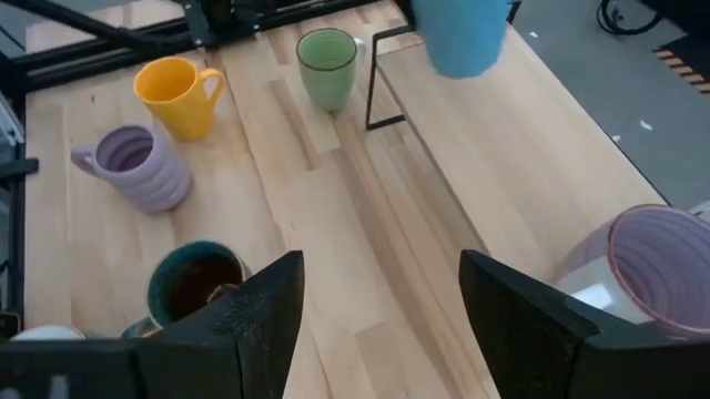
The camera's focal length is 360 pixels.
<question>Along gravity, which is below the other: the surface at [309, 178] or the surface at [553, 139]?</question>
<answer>The surface at [309, 178].</answer>
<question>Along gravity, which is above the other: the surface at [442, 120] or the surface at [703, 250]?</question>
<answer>The surface at [703, 250].</answer>
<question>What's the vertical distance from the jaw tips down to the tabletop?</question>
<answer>14.4 inches.</answer>
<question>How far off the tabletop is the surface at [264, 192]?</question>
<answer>0.0 inches.</answer>
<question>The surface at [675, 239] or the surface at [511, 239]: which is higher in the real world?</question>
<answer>The surface at [675, 239].</answer>
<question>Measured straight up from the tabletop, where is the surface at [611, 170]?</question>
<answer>5.8 inches.</answer>
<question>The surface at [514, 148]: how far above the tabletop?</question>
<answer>5.8 inches.</answer>
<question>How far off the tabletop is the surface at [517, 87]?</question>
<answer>5.8 inches.</answer>
